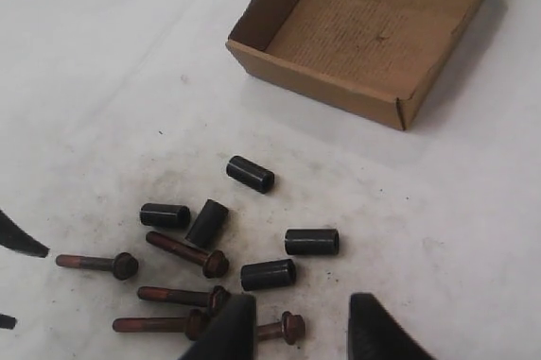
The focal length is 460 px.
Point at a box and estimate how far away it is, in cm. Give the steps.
Position in the image: (364, 53)
Opposite edges: (238, 60), (445, 60)
Size in the image = 445 − 238 = 207 px
True size ≈ 15.9 cm
Depth = focal length × true size ÷ size in the image = 460 × 15.9 ÷ 207 = 35.3 cm
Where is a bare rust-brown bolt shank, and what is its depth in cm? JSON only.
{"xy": [213, 300], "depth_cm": 30.4}
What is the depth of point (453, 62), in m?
0.336
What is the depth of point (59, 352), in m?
0.341
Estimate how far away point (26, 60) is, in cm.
49.4
